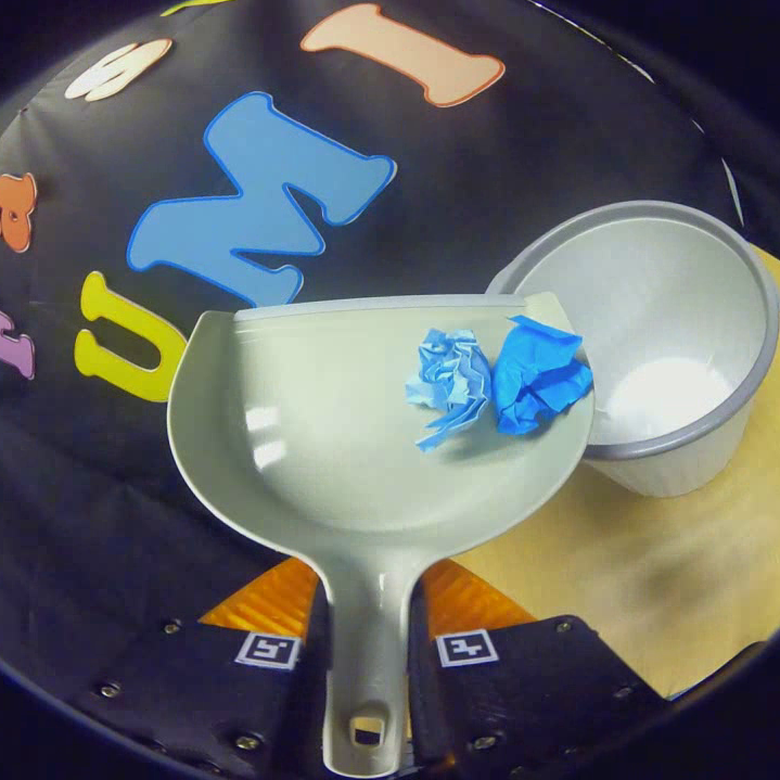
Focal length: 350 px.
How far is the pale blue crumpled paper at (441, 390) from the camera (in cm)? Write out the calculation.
Physical span ≈ 4.1 cm
Edges: (405, 390), (491, 390)
Span in the image = 491 - 405 = 86 px
Distance from the camera = focal length × physical span / span in the image = 350 × 4.1 / 86 = 16.7 cm
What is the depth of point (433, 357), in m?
0.164
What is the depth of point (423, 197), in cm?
47.5
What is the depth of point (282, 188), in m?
0.440
